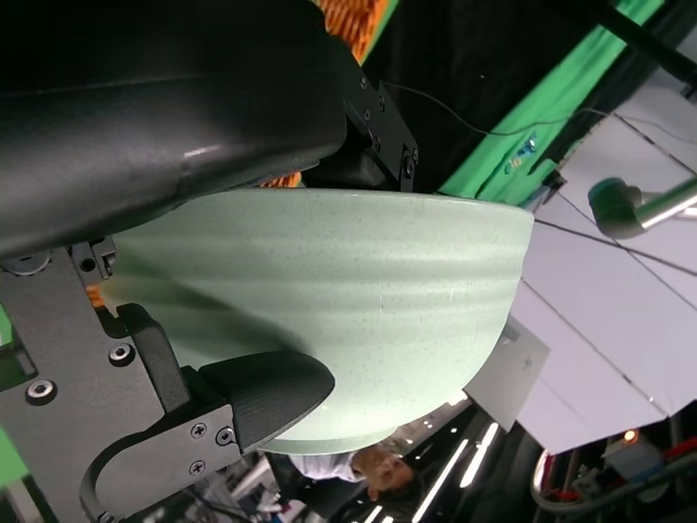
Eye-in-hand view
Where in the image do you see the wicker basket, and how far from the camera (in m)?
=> I can't find the wicker basket in this picture.
